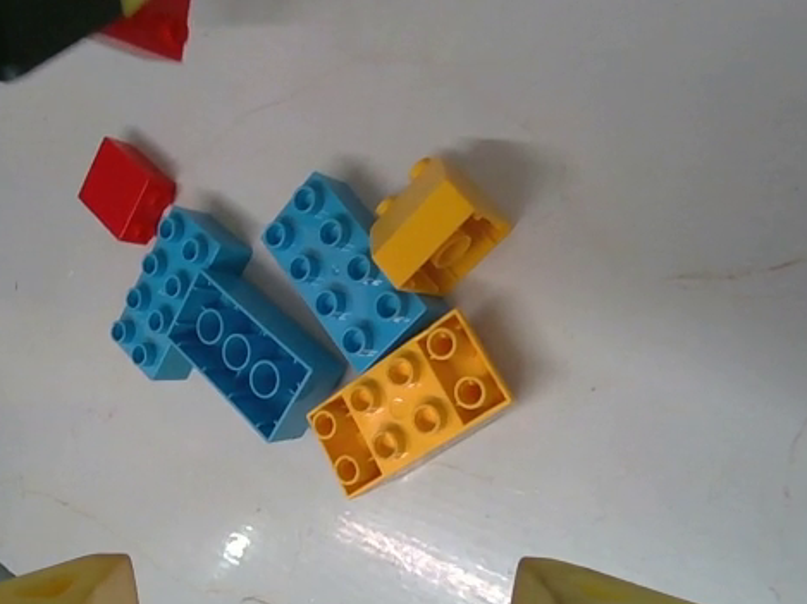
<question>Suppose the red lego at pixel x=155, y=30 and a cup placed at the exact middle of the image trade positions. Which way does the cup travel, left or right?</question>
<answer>Left.</answer>
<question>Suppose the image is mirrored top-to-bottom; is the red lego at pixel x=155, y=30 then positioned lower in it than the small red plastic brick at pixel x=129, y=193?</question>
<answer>Yes.</answer>
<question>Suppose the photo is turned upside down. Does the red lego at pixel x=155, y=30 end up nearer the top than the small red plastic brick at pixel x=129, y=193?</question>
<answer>No.</answer>
